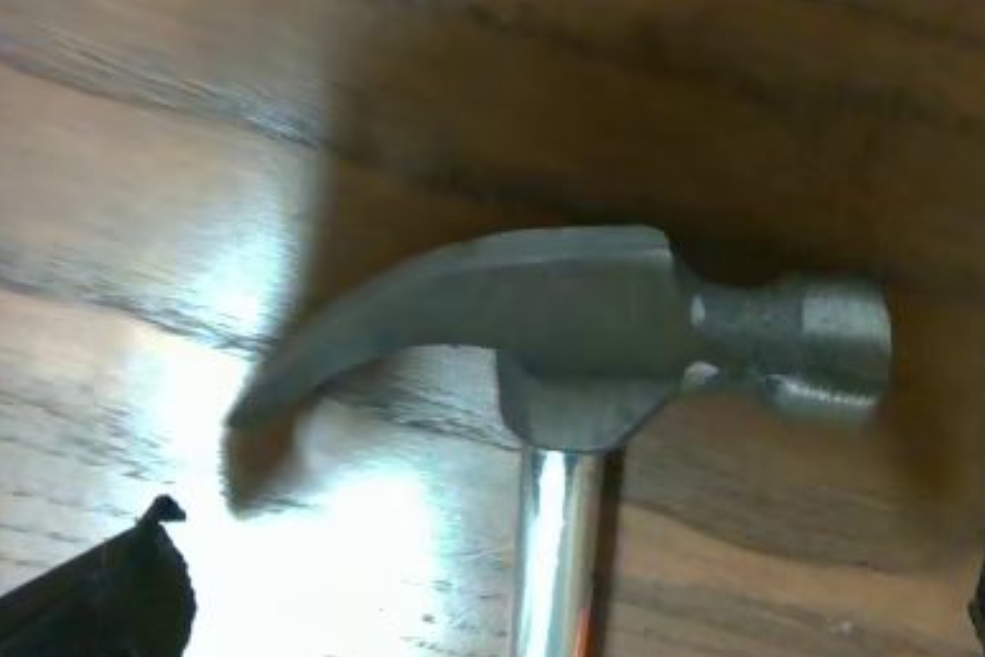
To line up on the hammer at (614, 332), the camera view shows the gripper should go up.
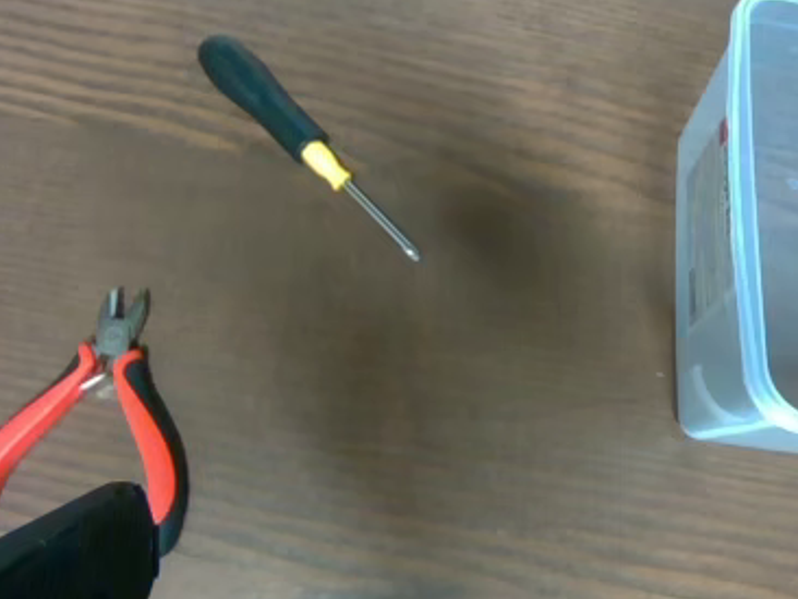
To line up on the black-and-yellow screwdriver at (232, 66), the camera view shows the gripper should go up.
